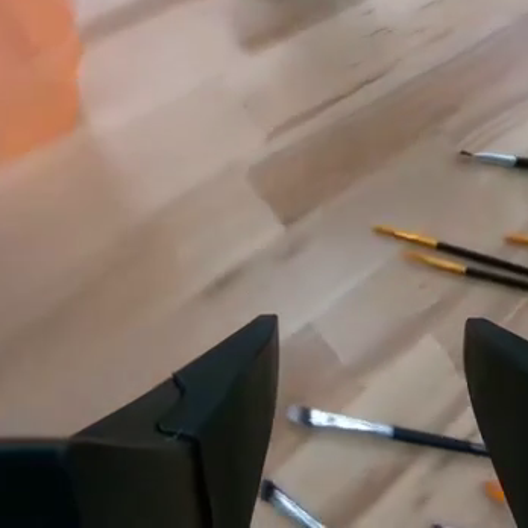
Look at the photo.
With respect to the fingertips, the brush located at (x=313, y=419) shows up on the left side of the frame.
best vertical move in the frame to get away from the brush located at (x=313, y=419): up
